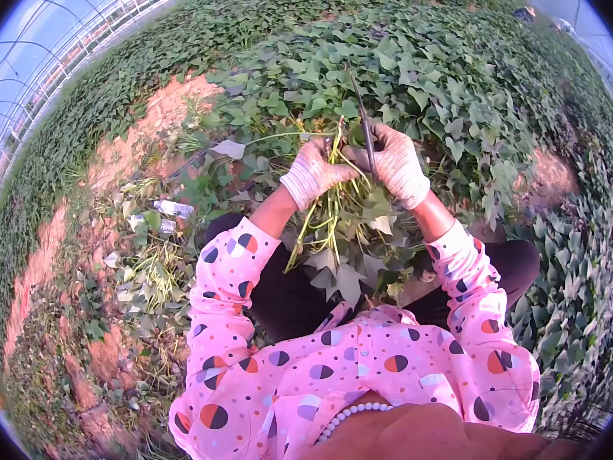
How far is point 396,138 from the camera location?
291 mm

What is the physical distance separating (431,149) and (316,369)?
102.6 centimetres

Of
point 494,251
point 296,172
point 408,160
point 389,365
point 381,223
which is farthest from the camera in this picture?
point 494,251

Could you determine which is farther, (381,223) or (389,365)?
(381,223)

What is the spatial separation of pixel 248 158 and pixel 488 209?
949 mm

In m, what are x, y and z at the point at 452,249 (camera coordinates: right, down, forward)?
(0.221, 0.030, 0.307)

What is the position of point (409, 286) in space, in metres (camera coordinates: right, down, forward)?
(0.380, 0.210, 0.799)

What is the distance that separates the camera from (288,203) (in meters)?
0.338

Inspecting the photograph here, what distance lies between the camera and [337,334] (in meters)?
0.340

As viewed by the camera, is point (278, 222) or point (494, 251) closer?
point (278, 222)

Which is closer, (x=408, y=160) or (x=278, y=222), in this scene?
(x=408, y=160)

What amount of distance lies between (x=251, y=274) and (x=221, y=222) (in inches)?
4.84

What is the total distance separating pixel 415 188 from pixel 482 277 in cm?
18.3

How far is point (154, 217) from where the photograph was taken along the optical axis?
855 millimetres

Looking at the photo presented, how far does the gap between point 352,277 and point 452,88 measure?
92.1 cm

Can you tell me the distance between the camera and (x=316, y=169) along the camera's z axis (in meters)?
0.323

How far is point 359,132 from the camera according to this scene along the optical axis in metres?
0.310

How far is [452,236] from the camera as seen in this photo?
12.00 inches

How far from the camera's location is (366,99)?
0.847m

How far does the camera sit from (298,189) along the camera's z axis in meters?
0.326

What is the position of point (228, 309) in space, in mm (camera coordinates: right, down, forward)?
(-116, 118, 324)

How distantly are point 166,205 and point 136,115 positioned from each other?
126.1 cm

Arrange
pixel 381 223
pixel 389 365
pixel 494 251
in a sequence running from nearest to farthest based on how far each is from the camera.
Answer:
pixel 389 365, pixel 381 223, pixel 494 251
